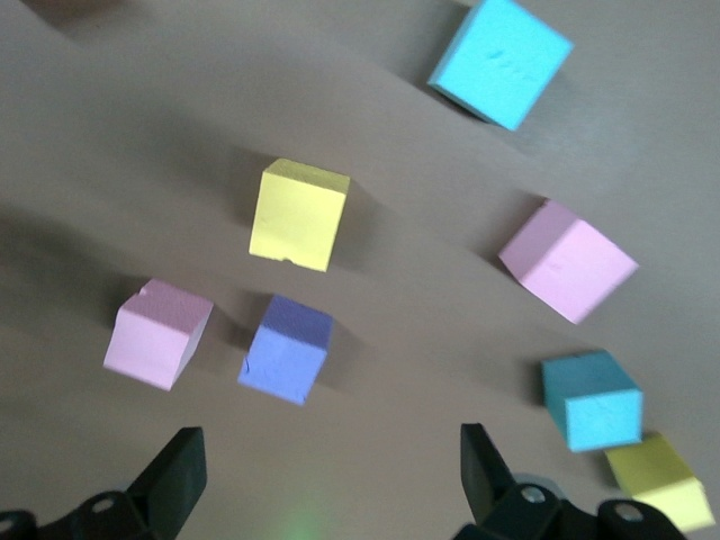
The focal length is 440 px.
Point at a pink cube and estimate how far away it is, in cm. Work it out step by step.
Position in the image: (560, 259)
Edges: (523, 226), (606, 296)
Span in pixels = sqrt((606 - 523)**2 + (296 - 226)**2) = 109 px
Physical span ~ 8.2 cm
Depth = focal length * physical span / span in pixels = 440 * 8.2 / 109 = 33.1 cm
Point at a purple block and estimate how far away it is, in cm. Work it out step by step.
Position in the image: (288, 349)
Edges: (270, 394), (305, 307)
Span in pixels = sqrt((305 - 270)**2 + (394 - 307)**2) = 94 px
Physical span ~ 8.1 cm
Depth = focal length * physical span / span in pixels = 440 * 8.1 / 94 = 37.9 cm
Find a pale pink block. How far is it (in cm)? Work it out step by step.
Position in the image: (161, 323)
Edges: (138, 378), (174, 287)
Span in pixels = sqrt((174 - 138)**2 + (378 - 287)**2) = 98 px
Physical span ~ 8.3 cm
Depth = focal length * physical span / span in pixels = 440 * 8.3 / 98 = 37.3 cm
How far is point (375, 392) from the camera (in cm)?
44.0
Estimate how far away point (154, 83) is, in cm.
32.9
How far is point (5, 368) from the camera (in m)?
0.442
